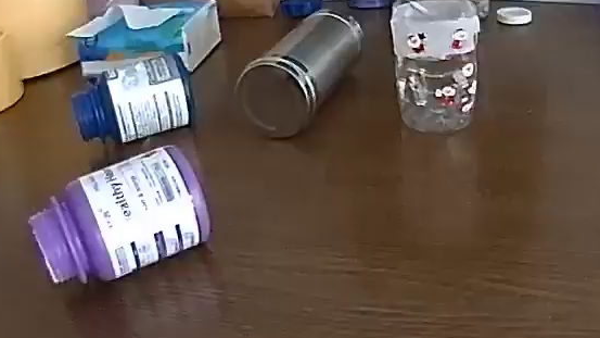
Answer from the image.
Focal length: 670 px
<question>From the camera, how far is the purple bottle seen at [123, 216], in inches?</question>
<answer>Roughly 14.0 inches.</answer>
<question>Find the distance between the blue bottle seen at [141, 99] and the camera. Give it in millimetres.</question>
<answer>Somewhere near 510 millimetres.</answer>
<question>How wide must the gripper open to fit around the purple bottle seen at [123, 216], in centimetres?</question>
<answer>Maybe 5.9 centimetres.</answer>
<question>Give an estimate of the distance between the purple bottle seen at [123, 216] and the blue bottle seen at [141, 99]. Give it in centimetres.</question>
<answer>Roughly 18.3 centimetres.</answer>
